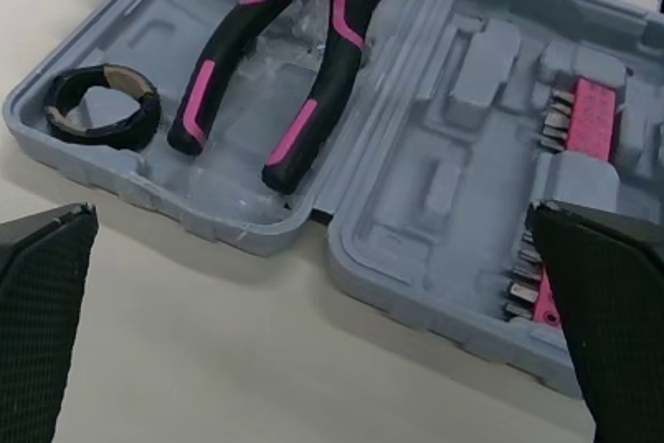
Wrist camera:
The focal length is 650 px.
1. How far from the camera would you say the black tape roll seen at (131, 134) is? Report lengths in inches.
approx. 9.3 in
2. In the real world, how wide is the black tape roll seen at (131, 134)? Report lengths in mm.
approx. 43 mm
